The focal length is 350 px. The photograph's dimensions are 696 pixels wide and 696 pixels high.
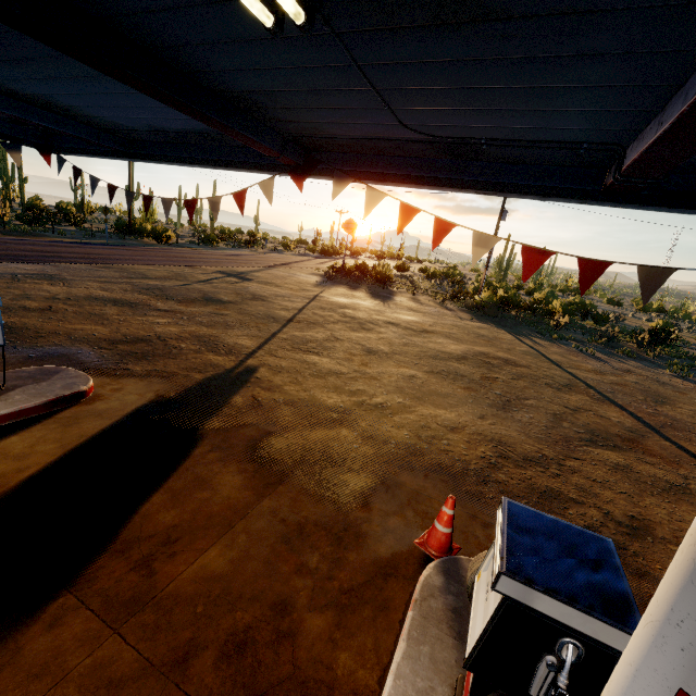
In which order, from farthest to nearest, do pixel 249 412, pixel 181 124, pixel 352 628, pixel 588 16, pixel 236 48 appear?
1. pixel 249 412
2. pixel 181 124
3. pixel 352 628
4. pixel 236 48
5. pixel 588 16

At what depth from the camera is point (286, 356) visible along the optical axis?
9617 millimetres

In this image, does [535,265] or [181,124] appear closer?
[535,265]

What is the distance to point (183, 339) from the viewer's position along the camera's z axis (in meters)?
9.38

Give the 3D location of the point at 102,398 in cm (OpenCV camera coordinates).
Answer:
(-424, 87, 602)

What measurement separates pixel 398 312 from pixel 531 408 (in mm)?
10316

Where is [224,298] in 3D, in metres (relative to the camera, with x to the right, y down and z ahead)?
(-5.14, -2.06, 14.49)

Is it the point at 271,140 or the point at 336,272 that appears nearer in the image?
the point at 271,140

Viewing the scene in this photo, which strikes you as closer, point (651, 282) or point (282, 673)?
point (282, 673)

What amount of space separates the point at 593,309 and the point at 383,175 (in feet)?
142

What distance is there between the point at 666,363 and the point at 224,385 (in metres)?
22.0

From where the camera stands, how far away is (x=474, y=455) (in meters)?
6.28

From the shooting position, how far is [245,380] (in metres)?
7.71

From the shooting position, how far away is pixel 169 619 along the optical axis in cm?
297

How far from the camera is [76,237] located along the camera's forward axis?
24.9m

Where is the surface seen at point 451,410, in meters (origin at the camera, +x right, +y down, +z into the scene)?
(2.41, 1.45, 8.07)

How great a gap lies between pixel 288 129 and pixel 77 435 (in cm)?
498

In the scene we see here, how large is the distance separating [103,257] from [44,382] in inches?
597

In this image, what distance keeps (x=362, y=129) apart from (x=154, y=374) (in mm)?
6280

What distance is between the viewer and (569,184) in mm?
3490

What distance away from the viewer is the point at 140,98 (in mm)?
3682

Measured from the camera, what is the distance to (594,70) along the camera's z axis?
1895 mm

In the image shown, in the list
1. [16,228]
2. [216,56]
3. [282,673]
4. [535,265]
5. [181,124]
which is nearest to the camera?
[216,56]
